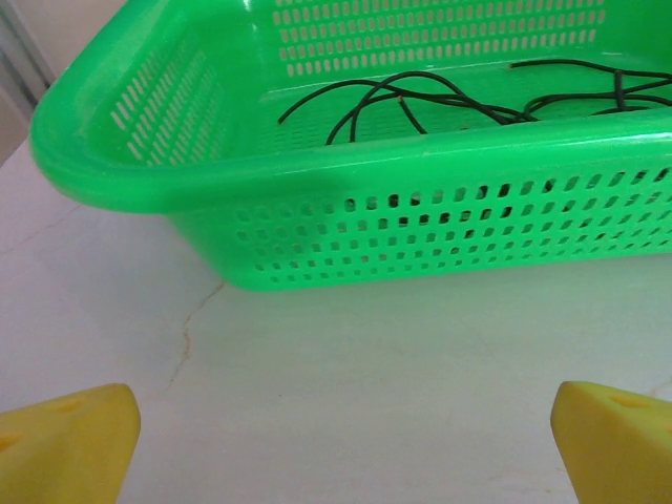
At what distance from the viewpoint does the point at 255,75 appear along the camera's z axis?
0.308m

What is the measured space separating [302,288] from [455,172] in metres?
0.111

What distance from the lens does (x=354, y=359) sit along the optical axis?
0.568ft

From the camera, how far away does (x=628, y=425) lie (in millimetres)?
70

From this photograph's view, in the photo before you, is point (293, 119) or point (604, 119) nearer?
point (604, 119)

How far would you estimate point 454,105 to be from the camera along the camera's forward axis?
28.6cm

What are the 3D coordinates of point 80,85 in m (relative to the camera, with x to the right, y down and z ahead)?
(-0.098, -0.064, 0.157)

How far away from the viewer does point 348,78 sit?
0.322 m

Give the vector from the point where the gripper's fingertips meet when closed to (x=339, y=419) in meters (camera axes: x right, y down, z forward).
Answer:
(0.000, 0.029, 0.064)

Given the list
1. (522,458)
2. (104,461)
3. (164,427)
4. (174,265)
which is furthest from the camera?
(174,265)

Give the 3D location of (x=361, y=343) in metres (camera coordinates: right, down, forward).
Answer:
(0.011, 0.040, 0.178)

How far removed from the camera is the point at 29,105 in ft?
1.353

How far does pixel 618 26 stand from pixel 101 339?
395 millimetres

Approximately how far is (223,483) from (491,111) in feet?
0.842

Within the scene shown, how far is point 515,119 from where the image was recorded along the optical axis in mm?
265

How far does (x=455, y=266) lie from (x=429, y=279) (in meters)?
0.023

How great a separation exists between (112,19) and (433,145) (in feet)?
0.605

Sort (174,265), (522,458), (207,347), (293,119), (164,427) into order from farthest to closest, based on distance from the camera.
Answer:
(293,119) → (174,265) → (207,347) → (164,427) → (522,458)

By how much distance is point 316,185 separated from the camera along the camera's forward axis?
0.109m

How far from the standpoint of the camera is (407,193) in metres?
0.128

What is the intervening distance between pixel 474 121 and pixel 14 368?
29.0 cm

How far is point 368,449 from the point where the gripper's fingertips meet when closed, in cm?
6.7

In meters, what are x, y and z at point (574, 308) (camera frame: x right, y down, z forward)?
(0.104, 0.025, 0.179)

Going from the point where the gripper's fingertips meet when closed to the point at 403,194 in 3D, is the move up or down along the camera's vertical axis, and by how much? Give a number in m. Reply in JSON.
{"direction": "up", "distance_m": 0.052}

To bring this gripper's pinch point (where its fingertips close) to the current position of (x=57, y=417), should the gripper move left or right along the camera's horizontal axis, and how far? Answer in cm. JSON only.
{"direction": "left", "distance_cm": 5.3}

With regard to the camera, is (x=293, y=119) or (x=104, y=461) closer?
(x=104, y=461)
